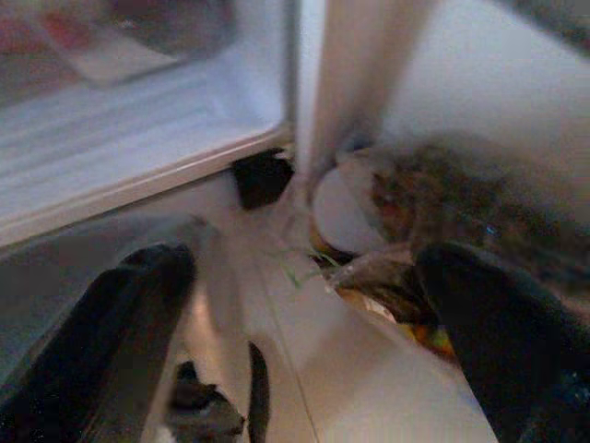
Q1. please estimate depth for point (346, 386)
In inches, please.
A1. 18.0 inches

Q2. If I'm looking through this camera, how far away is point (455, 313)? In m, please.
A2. 0.086 metres

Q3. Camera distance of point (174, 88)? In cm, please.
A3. 41.1 centimetres

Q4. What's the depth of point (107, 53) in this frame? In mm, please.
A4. 420 millimetres

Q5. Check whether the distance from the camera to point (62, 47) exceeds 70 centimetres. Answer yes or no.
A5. no

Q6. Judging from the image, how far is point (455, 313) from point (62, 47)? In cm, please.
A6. 48.1 centimetres

